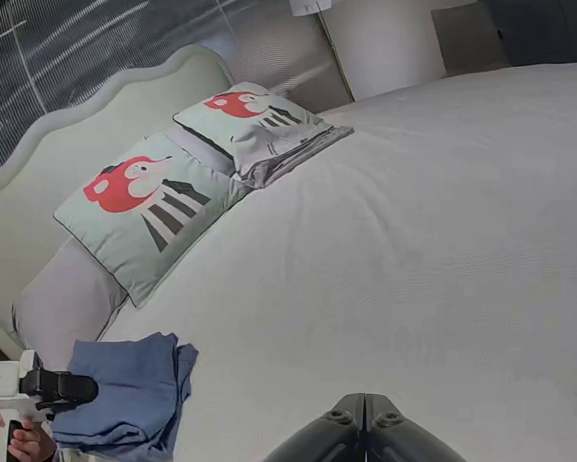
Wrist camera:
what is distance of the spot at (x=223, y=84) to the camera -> Roughly 146.5 centimetres from the viewpoint.
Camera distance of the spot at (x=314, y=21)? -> Close to 236.5 centimetres.
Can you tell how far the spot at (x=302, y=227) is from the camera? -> 47.8 centimetres.
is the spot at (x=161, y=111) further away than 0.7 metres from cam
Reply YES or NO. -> YES.
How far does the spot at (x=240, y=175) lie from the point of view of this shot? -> That's 84.2 centimetres.
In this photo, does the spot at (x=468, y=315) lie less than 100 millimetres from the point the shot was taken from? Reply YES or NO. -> NO.
